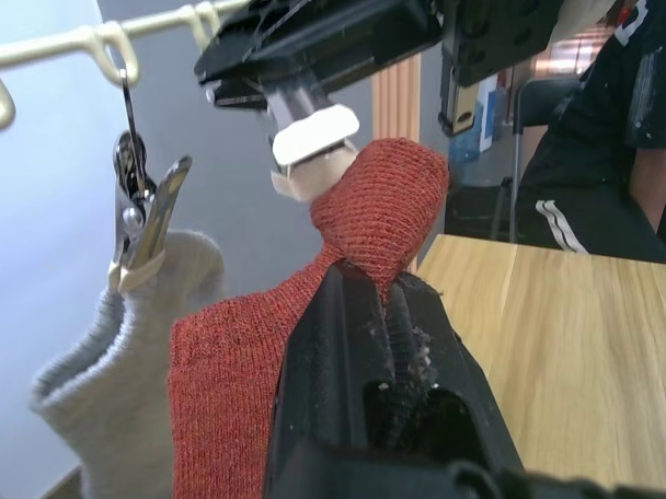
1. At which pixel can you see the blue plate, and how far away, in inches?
not in frame
2. Which is further into the scene, the spot at pixel [424, 195] or the spot at pixel [507, 289]?
spot at pixel [507, 289]
3. red sock visible?
yes
4. So which is further, the spot at pixel [401, 385] or the spot at pixel [663, 200]?
spot at pixel [663, 200]
